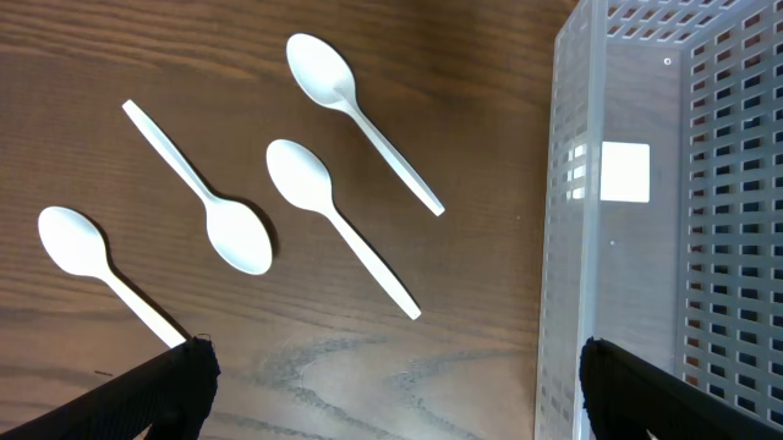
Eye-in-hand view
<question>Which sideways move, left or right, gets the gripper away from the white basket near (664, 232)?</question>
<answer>left</answer>
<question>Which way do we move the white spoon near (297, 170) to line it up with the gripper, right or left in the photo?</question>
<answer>right</answer>
